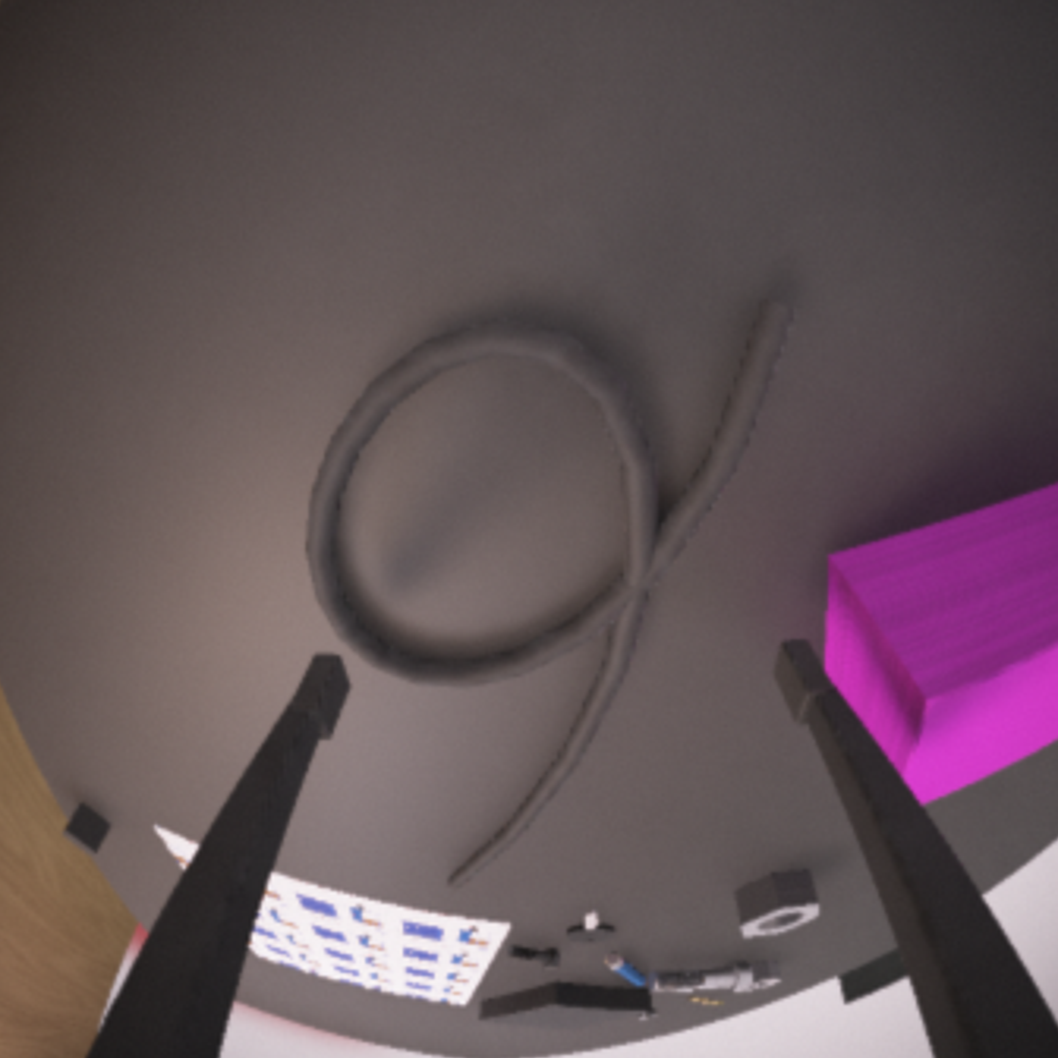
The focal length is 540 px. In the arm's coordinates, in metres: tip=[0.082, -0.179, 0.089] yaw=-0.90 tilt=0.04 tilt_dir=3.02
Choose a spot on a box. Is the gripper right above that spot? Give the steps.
Box: pixel (565, 999)
Going straight down, the gripper lands at: (561, 642)
Gap right in the picture ≈ -0.004 m
Gap up in the picture ≈ -0.368 m
Picture right, in the arm's axes = (cos(yaw), sin(yaw)) = (cos(-0.90), sin(-0.90)) = (0.622, -0.783)
Picture up, in the arm's axes = (-sin(yaw), cos(yaw)) = (0.783, 0.622)
Move = gap right × picture right + gap up × picture up = -0.004 × (0.622, -0.783) + (-0.368) × (0.783, 0.622) = (-0.291, -0.226) m
Goal = tip + move = (0.082, -0.179) + (-0.291, -0.226) = (-0.209, -0.405) m
Length of the move = √((-0.291)² + (-0.226)²) = 0.368 m
Lined up (within 0.02 m)? 0.368 ≥ 0.02, so no
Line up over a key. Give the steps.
Key: pixel (590, 930)
Going straight down, the gripper lands at: (561, 642)
Gap right in the picture ≈ 0.011 m
Gap up in the picture ≈ -0.216 m
Picture right, in the arm's axes = (cos(yaw), sin(yaw)) = (cos(-0.90), sin(-0.90)) = (0.622, -0.783)
Picture up, in the arm's axes = (-sin(yaw), cos(yaw)) = (0.783, 0.622)
Move = gap right × picture right + gap up × picture up = 0.011 × (0.622, -0.783) + (-0.216) × (0.783, 0.622) = (-0.162, -0.143) m
Goal = tip + move = (0.082, -0.179) + (-0.162, -0.143) = (-0.080, -0.322) m
Length of the move = √((-0.162)² + (-0.143)²) = 0.216 m
Lined up already (within 0.02 m)? 0.216 ≥ 0.02, so no
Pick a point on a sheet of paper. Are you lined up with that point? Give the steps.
Sheet of paper: pixel (379, 917)
Going straight down, the gripper lands at: (561, 642)
Gap right in the picture ≈ -0.108 m
Gap up in the picture ≈ -0.228 m
Picture right, in the arm's axes = (cos(yaw), sin(yaw)) = (cos(-0.90), sin(-0.90)) = (0.622, -0.783)
Picture up, in the arm's axes = (-sin(yaw), cos(yaw)) = (0.783, 0.622)
Move = gap right × picture right + gap up × picture up = -0.108 × (0.622, -0.783) + (-0.228) × (0.783, 0.622) = (-0.246, -0.057) m
Goal = tip + move = (0.082, -0.179) + (-0.246, -0.057) = (-0.164, -0.236) m
Length of the move = √((-0.246)² + (-0.057)²) = 0.253 m
Lined up (within 0.02 m)? 0.253 ≥ 0.02, so no
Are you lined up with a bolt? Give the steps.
Bolt: pixel (728, 977)
Going straight down, the gripper lands at: (561, 642)
Gap right in the picture ≈ 0.112 m
Gap up in the picture ≈ -0.334 m
Picture right, in the arm's axes = (cos(yaw), sin(yaw)) = (cos(-0.90), sin(-0.90)) = (0.622, -0.783)
Picture up, in the arm's axes = (-sin(yaw), cos(yaw)) = (0.783, 0.622)
Move = gap right × picture right + gap up × picture up = 0.112 × (0.622, -0.783) + (-0.334) × (0.783, 0.622) = (-0.192, -0.295) m
Goal = tip + move = (0.082, -0.179) + (-0.192, -0.295) = (-0.110, -0.474) m
Length of the move = √((-0.192)² + (-0.295)²) = 0.352 m
Lined up (within 0.02 m)? 0.352 ≥ 0.02, so no
